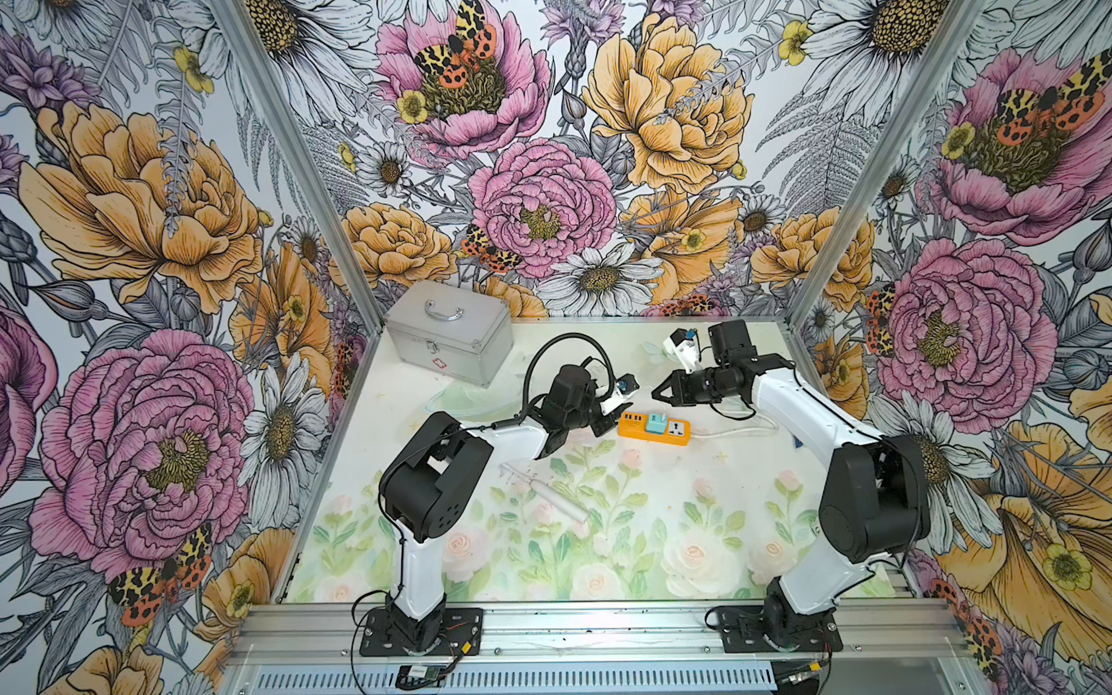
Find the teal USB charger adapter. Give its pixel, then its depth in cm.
(657, 425), 94.7 cm
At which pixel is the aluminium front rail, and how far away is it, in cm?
(537, 650), 74.2 cm
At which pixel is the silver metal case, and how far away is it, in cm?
(467, 337), 99.3 cm
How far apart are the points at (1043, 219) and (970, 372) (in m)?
0.246
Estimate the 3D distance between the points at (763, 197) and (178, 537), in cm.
123.9
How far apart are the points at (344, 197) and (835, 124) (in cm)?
104.4
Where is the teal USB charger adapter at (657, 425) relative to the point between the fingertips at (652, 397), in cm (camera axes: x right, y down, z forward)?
2.1, 6.5, 5.2
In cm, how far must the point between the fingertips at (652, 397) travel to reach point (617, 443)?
16.2
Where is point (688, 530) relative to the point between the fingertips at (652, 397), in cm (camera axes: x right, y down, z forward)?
6.6, 26.3, -2.4
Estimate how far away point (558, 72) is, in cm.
81.0
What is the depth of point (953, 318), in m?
0.765
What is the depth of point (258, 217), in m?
0.801
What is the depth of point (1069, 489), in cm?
59.3
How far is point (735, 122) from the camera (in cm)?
87.4
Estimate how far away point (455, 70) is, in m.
0.804
